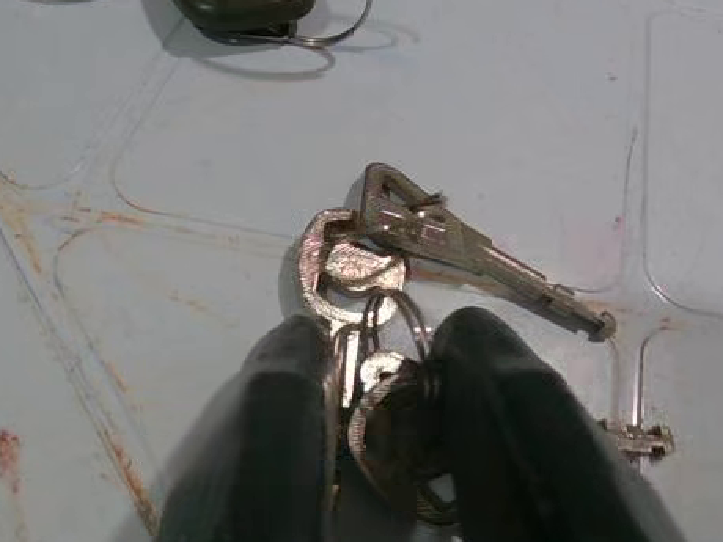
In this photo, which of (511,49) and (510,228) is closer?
(510,228)

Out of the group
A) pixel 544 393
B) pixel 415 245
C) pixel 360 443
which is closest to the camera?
pixel 544 393

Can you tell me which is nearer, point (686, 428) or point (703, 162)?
point (686, 428)

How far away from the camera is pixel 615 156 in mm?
150

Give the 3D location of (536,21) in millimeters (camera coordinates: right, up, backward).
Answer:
(46, 66, -172)

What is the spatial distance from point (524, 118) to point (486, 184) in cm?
2.6

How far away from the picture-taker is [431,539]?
0.101 meters

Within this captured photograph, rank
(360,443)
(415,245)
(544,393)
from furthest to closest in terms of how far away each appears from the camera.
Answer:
(415,245), (360,443), (544,393)

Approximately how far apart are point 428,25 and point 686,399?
0.341 feet

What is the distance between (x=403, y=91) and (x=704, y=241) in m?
0.074

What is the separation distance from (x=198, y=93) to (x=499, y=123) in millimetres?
66

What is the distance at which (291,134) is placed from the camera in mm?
132

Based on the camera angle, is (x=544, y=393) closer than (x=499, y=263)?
Yes

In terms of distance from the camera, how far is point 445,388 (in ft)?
0.329

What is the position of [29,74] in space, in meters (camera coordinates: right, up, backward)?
(-0.067, 0.040, -0.128)

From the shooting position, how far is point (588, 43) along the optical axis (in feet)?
0.565

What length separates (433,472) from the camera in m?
0.102

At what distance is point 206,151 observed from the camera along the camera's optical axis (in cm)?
12.6

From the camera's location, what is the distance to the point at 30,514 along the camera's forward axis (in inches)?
3.47

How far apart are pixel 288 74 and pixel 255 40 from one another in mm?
12

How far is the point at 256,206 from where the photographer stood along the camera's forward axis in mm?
121

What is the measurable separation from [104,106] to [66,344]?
0.053 meters

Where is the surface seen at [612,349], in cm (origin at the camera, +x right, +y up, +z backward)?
(4.7, -1.5, -12.1)
